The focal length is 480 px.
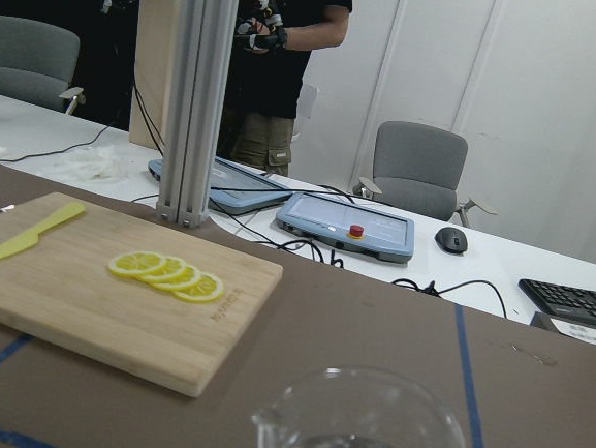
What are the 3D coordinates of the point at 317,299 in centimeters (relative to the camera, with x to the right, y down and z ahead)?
(2.3, 8.8, 55.6)

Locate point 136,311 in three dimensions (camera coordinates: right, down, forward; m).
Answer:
(-0.149, 0.081, 0.445)

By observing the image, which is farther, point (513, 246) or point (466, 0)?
point (466, 0)

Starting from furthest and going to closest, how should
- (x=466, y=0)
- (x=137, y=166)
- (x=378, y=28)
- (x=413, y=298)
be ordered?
(x=378, y=28) > (x=466, y=0) > (x=137, y=166) > (x=413, y=298)

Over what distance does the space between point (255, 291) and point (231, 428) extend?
0.529 ft

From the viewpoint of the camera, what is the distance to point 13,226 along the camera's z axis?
1.754 feet

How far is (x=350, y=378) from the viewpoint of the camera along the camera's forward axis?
0.45 metres

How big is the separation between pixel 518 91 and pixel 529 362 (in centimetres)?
201.1

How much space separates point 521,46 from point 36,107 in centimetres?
198.1

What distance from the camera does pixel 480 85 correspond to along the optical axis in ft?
7.43

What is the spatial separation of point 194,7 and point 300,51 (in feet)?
3.33

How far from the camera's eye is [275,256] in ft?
2.05

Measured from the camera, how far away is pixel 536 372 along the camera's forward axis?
0.53 metres

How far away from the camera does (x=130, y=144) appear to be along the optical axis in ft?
3.84

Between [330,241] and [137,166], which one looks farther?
[137,166]

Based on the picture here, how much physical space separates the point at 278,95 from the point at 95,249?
1.15 metres

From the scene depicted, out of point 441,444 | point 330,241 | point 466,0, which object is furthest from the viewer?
point 466,0

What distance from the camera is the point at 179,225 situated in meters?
0.65

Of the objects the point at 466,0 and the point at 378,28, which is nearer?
the point at 466,0

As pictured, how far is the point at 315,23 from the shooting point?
1.46 metres

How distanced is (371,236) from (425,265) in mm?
122

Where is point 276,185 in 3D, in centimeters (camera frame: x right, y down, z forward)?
(-4.8, -8.5, 107.0)

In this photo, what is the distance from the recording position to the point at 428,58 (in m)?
2.28
